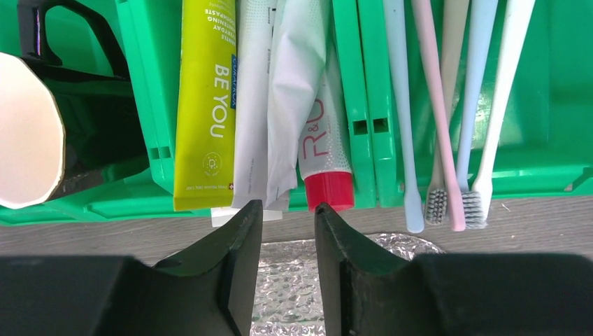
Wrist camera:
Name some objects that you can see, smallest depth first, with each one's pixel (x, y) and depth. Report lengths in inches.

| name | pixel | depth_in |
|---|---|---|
| white toothpaste tube | [298, 50] | 6.3 |
| toothbrush | [443, 134] | 6.3 |
| toothbrush | [496, 115] | 6.4 |
| white toothpaste tube | [325, 168] | 6.5 |
| green plastic organizer | [151, 30] | 6.5 |
| toothbrush | [482, 15] | 6.6 |
| toothbrush | [449, 68] | 6.7 |
| toothbrush | [408, 134] | 6.7 |
| white toothpaste tube | [256, 17] | 7.1 |
| black mug | [105, 141] | 7.2 |
| green plastic organizer | [547, 134] | 7.4 |
| green plastic organizer | [136, 197] | 9.4 |

